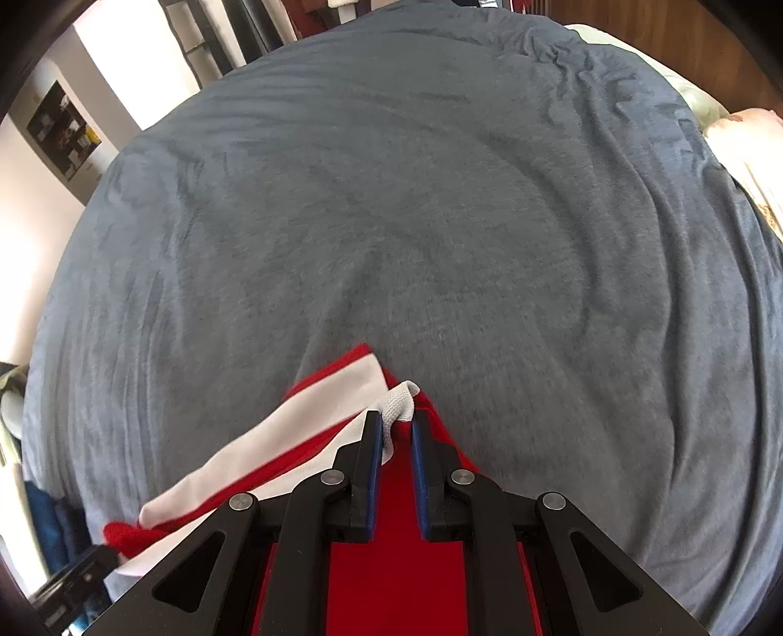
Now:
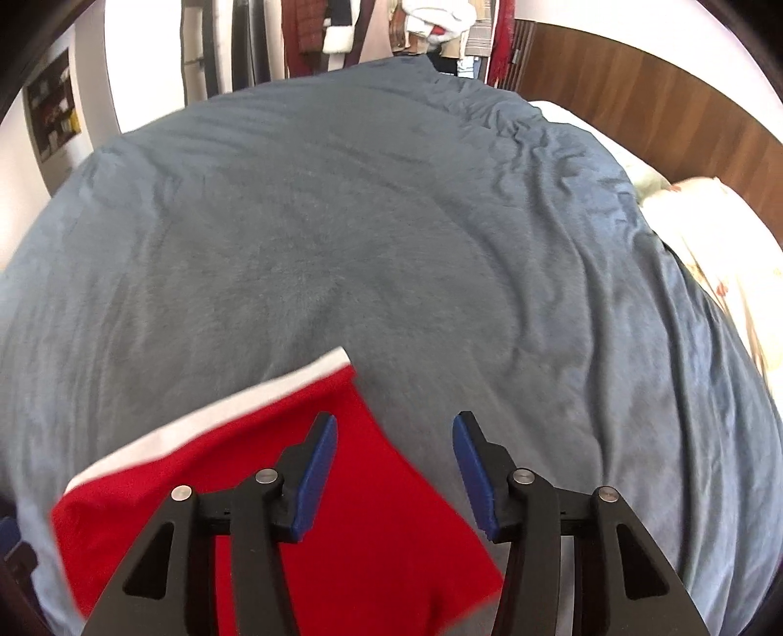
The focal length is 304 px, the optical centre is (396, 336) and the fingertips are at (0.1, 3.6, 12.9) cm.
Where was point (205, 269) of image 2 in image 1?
[234, 252]
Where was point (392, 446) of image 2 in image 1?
[447, 435]
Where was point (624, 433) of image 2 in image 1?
[701, 413]
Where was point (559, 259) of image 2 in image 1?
[626, 196]
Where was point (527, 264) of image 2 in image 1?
[591, 204]
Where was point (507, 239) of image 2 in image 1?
[566, 175]
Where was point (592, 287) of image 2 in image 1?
[666, 231]
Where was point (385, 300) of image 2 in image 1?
[431, 259]
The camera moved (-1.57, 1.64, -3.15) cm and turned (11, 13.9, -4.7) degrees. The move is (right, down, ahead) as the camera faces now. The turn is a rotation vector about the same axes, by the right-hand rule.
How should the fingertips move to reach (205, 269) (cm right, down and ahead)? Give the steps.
In image 1: (234, 252)
Lens distortion: too large to triangulate
Depth by eye ~ 24.5 cm
Right of the camera ~ -18.4 cm
Down from the camera ~ -6.5 cm
From the fingertips = (right, down, depth) - fingertips = (-18.4, -6.5, 24.5) - (0.1, 3.6, 12.9) = (-18.5, -10.1, 11.6) cm
Between the fingers? no
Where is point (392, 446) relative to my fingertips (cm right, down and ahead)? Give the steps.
In image 1: (447, 435)
Lens distortion: small
Corrected for the turn = (447, 435) rotated by (-11, -13.9, 4.7) degrees = (362, 505)
Parallax in y = 505 - 446 = 59 px
Pixels from centre = 505 - 336 = 169 px
Depth = (focal length * move down - pixels from centre * move ahead) / parallax = (304 * 1.64 - 169 * (-3.15)) / 59 = (498.56 - (-532.35)) / 59 = 1030.91 / 59 = 17.5 cm
Right of the camera ~ -0.3 cm
Down from the camera ~ 6.6 cm
From the fingertips = (right, down, depth) - fingertips = (-0.3, 6.6, 17.5) - (0.1, 3.6, 12.9) = (-0.4, 3.0, 4.6) cm
Between the fingers? no
